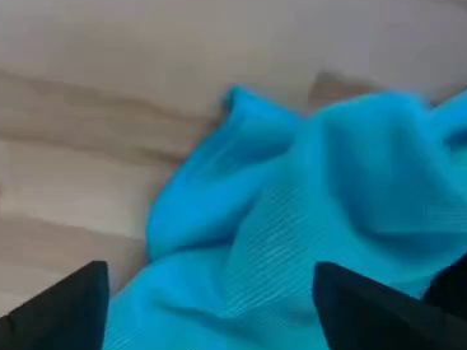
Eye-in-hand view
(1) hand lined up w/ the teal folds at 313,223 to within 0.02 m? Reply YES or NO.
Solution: NO.
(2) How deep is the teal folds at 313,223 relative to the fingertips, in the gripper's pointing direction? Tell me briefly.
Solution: Approximately 0.034 m.
